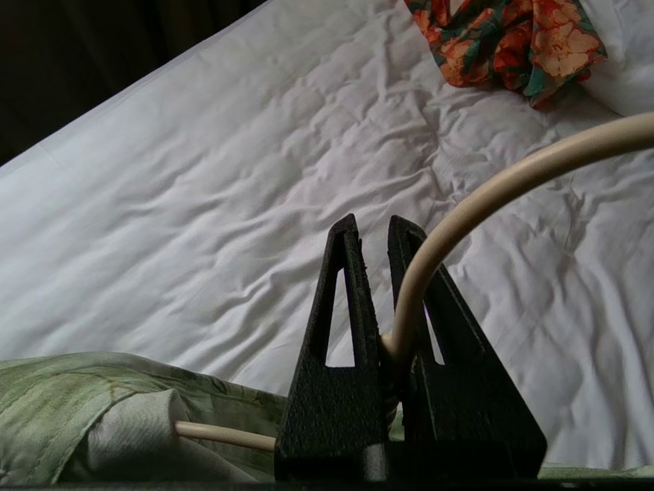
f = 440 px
Q1. How far is pixel 201,200 from me, looking through this camera in centimetres?
A1. Approximately 60.0 cm.

Q2. Estimate the real-world distance between pixel 423,39 and pixel 277,311. In centimetres, please.
A2. Approximately 55.6 cm.

Q3. how far is it pixel 486,123 to pixel 96,213
In centimetres, please.
A3. I get 58.0 cm.

Q4. Between pixel 486,123 and pixel 501,254, which is at greater depth?
A4. Pixel 486,123 is more distant.

Q5. Is it the case that pixel 423,39 lies farther from the camera than pixel 96,213?
A5. yes

Q6. how far pixel 201,200 from pixel 634,54
In centimetres, please.
A6. I get 66.2 cm.

Q7. From this vantage point, how far off is pixel 634,54 in centimetres?
A7. About 62.9 cm.

